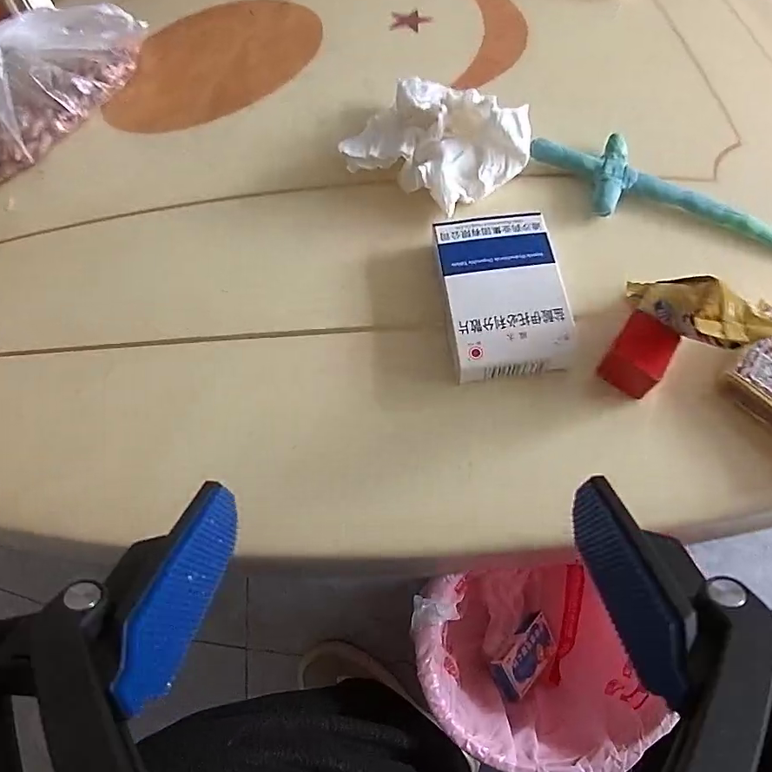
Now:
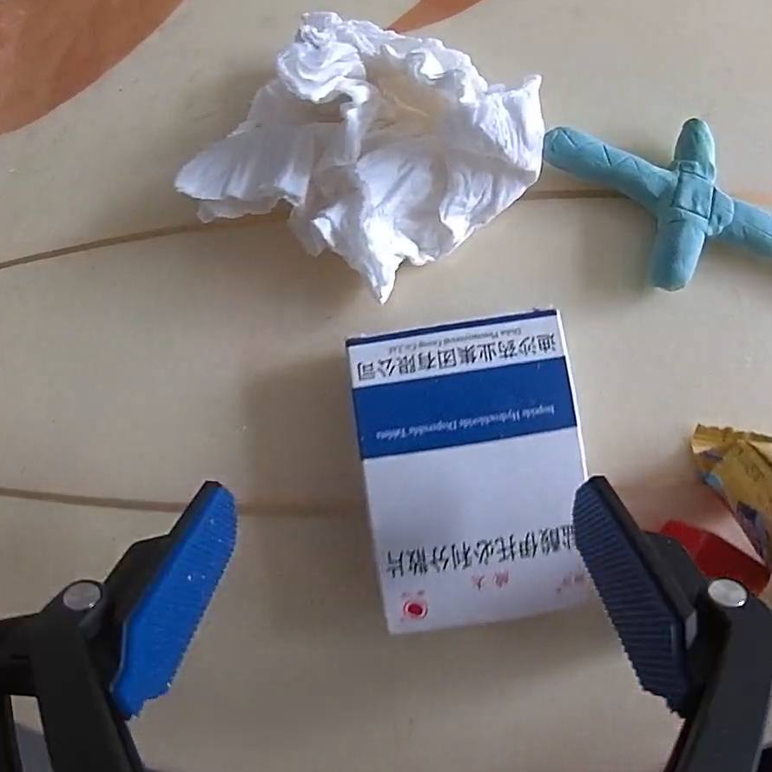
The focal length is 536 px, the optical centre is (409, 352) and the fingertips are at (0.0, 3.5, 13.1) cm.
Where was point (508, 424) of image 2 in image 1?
[519, 260]
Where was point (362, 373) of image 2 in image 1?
[443, 237]
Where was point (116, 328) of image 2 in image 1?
[277, 237]
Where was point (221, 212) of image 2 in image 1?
[363, 165]
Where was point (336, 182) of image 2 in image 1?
[427, 153]
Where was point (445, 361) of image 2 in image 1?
[485, 232]
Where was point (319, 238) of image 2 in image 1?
[418, 178]
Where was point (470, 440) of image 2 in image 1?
[500, 266]
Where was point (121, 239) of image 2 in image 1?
[275, 192]
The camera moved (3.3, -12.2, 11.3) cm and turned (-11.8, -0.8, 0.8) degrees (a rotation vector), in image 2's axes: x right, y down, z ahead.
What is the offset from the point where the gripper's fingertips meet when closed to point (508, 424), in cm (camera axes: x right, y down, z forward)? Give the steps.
Same point in image 1: (519, 260)
Lens distortion: small
With the camera's turn undone = (519, 260) rotated by (11.8, 0.8, -0.8) degrees = (532, 138)
Shift in y = 138 - 424 = -286 px
Pixels from centre = 138 - 352 = -214 px
Depth = (focal length × move down - pixels from centre × move ahead) / shift = (536 × (-12.2) - (-214) × 11.3) / (-286) = (-6539.2 - (-2418.2)) / (-286) = -4121 / (-286) = 14.4 cm
Right of the camera = (x - centre x) × depth / focal length = (508 - 409) × 14.4 / 536 = 2.7 cm
Down from the camera = (y - centre y) × depth / focal length = (424 - 352) × 14.4 / 536 = 1.9 cm
Offset = (right, down, depth) - fingertips = (2.7, 1.9, 14.4) - (0.0, 3.5, 13.1) = (2.7, -1.6, 1.3) cm
Between the fingers? no
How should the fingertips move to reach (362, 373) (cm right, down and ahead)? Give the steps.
Same point in image 1: (443, 237)
Lens distortion: small
With the camera's turn undone = (443, 237) rotated by (11.8, 0.8, -0.8) degrees = (451, 114)
Shift in y = 114 - 373 = -259 px
Pixels from centre = 114 - 352 = -238 px
Depth = (focal length × move down - pixels from centre × move ahead) / shift = (536 × (-12.2) - (-238) × 11.3) / (-259) = (-6539.2 - (-2689.4)) / (-259) = -3849.8 / (-259) = 14.9 cm
Right of the camera = (x - centre x) × depth / focal length = (362 - 409) × 14.9 / 536 = -1.3 cm
Down from the camera = (y - centre y) × depth / focal length = (373 - 352) × 14.9 / 536 = 0.6 cm
Offset = (right, down, depth) - fingertips = (-1.3, 0.6, 14.9) - (0.0, 3.5, 13.1) = (-1.3, -2.9, 1.8) cm
Between the fingers? no
